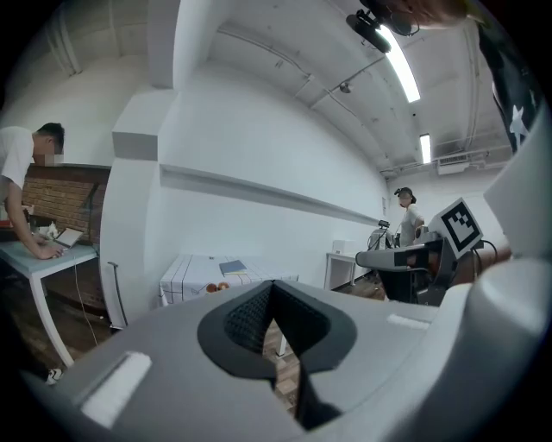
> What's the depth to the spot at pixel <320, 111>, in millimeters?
about 1770 millimeters
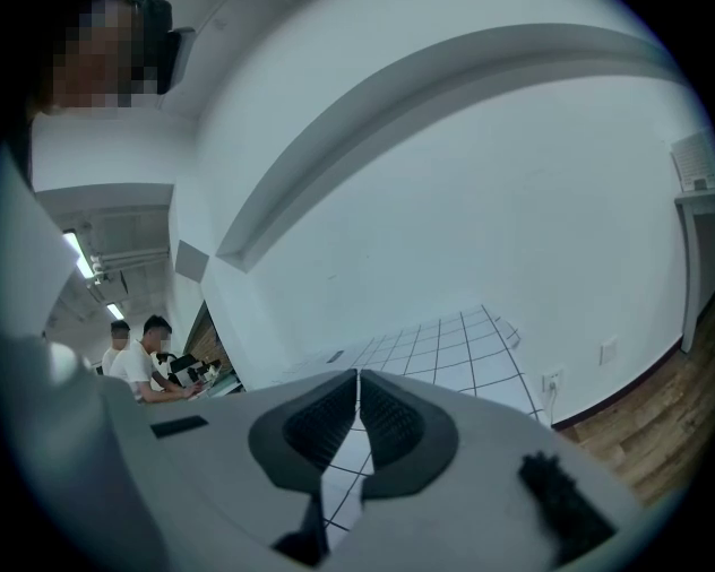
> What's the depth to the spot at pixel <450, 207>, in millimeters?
about 414 millimeters
